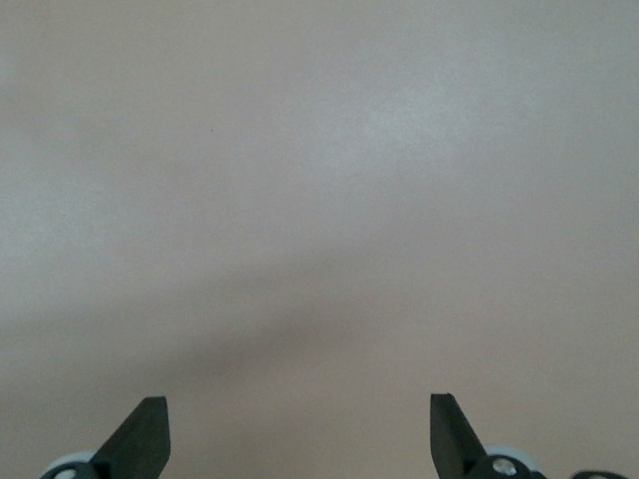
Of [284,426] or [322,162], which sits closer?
[322,162]

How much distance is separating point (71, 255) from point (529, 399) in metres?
0.705

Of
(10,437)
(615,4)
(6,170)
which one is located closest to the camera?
(615,4)

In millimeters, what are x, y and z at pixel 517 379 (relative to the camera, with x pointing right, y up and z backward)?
(293, -207, -646)

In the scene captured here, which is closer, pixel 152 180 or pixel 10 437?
pixel 152 180

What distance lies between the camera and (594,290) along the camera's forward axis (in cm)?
62.3

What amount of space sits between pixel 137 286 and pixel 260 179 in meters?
0.239

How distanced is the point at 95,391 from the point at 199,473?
202 millimetres

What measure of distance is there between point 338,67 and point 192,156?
0.236 meters

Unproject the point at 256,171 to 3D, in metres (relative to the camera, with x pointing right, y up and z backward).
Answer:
(-0.087, 0.095, -0.624)

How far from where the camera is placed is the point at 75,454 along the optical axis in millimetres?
688

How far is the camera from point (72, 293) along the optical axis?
656 mm

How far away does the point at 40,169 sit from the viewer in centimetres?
63.6

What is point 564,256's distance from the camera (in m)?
0.619

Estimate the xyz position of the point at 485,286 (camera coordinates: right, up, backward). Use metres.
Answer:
(0.238, -0.067, -0.631)

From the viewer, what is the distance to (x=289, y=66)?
0.602m

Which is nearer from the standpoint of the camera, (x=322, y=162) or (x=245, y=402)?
(x=322, y=162)

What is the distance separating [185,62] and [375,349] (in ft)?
1.588

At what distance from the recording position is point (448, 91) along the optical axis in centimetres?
59.6

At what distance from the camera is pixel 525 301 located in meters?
0.631

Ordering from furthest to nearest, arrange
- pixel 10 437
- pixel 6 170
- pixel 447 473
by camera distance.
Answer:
pixel 10 437
pixel 6 170
pixel 447 473

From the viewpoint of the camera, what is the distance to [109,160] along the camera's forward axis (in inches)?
24.81

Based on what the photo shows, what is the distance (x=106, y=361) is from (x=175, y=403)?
121mm
